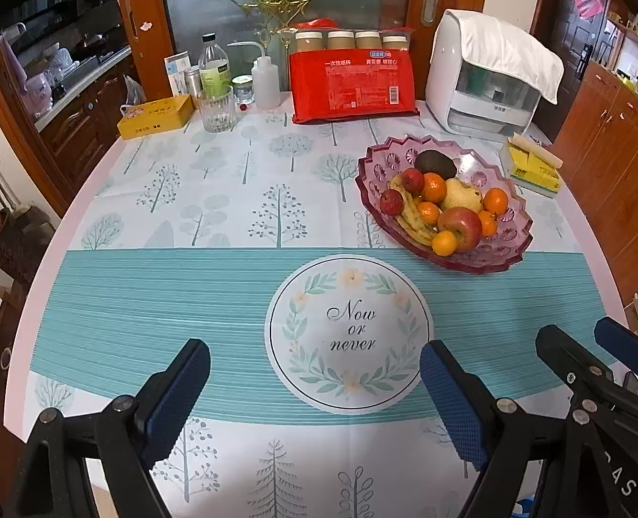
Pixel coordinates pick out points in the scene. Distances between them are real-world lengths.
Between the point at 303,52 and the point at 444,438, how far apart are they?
657mm

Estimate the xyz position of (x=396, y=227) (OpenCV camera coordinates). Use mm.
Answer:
(101, -42, 374)

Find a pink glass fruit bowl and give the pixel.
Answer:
(516, 244)

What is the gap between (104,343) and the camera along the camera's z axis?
1.015 feet

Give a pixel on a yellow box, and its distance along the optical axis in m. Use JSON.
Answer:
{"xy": [155, 116], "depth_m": 0.553}

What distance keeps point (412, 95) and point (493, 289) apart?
18.43 inches

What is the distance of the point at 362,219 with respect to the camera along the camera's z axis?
0.433 m

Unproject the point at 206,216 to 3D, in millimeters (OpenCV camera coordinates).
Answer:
(-174, -66, 431)

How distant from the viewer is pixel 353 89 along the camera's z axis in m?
0.531

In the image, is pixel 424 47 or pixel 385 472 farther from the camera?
pixel 424 47

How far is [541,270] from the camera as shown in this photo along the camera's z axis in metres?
0.390

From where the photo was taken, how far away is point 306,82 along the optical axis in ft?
1.666

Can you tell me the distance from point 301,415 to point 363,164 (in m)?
0.334

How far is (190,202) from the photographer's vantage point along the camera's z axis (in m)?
0.448

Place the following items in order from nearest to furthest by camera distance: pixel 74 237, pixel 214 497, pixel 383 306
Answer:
1. pixel 214 497
2. pixel 383 306
3. pixel 74 237

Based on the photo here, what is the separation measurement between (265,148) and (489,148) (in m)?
0.505

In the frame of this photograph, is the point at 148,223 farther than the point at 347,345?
Yes

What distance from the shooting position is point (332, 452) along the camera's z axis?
10.20 inches

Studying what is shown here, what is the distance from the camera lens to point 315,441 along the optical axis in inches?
10.49
